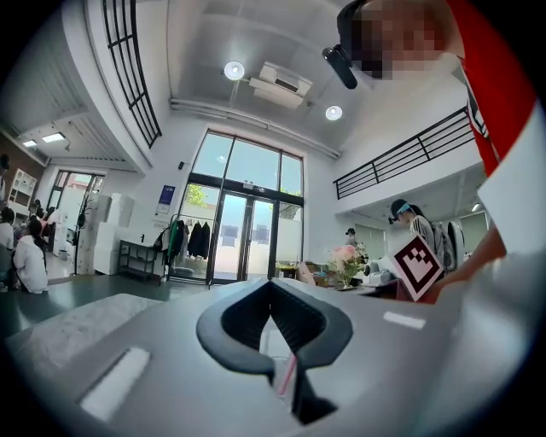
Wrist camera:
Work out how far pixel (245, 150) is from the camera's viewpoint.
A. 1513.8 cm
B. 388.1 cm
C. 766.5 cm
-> B.
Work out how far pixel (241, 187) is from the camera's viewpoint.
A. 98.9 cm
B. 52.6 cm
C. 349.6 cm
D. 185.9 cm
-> C.
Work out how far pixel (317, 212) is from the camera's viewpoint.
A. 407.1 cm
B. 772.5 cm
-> A.
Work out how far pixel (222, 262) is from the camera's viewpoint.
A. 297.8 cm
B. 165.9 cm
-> A.
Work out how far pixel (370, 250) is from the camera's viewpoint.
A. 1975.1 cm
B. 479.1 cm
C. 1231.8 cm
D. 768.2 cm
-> B.
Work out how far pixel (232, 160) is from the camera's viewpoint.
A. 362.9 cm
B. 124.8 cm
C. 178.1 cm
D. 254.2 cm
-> A.
